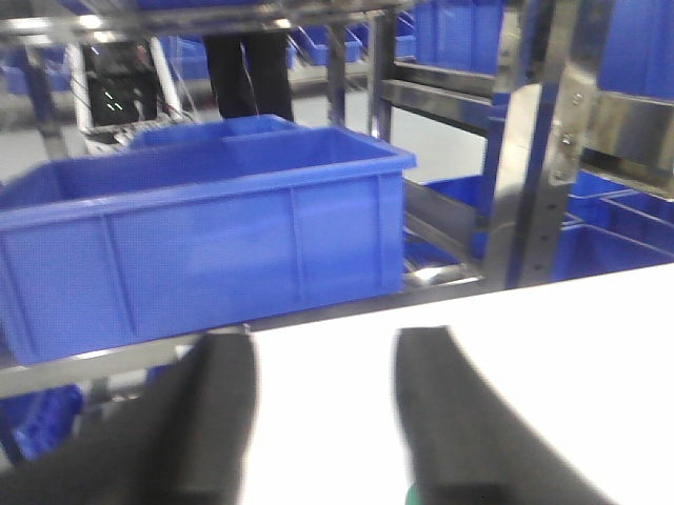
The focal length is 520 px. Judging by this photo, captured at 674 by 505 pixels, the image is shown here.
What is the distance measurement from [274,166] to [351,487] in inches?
23.87

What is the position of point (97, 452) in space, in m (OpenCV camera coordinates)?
(-0.032, 0.032, 0.074)

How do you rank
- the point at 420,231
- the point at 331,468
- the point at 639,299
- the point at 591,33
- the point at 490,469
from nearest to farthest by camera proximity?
the point at 490,469 → the point at 331,468 → the point at 639,299 → the point at 591,33 → the point at 420,231

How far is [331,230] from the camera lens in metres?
0.588

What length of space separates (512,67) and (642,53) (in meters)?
0.217

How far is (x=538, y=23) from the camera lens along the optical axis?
55.1 centimetres

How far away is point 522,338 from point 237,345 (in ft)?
1.406

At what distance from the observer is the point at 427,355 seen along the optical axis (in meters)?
0.101

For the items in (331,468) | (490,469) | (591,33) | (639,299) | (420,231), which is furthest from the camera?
(420,231)

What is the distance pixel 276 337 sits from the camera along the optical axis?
0.491m

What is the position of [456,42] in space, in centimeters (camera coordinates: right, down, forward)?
(28.5, -40.3, 111.8)

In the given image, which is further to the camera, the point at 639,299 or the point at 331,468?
the point at 639,299

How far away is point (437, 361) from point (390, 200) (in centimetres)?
50.2

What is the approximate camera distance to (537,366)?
1.478ft

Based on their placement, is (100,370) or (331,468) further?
(100,370)

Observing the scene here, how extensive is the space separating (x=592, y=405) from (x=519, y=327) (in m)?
0.100

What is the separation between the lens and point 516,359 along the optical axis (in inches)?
18.11

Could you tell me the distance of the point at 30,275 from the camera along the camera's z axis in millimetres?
515

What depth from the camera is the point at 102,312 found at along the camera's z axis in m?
0.546

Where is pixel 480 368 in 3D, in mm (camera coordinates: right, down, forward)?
(135, 120, 450)

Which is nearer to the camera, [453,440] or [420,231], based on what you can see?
[453,440]

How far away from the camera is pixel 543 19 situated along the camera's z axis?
1.804ft

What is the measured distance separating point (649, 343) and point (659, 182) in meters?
0.195
